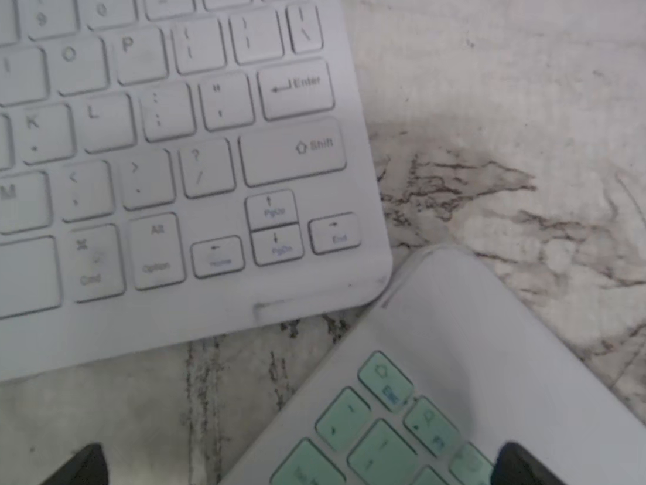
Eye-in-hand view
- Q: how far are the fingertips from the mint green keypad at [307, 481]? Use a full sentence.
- The mint green keypad at [307, 481] lies roughly 1.5 cm from the fingertips.
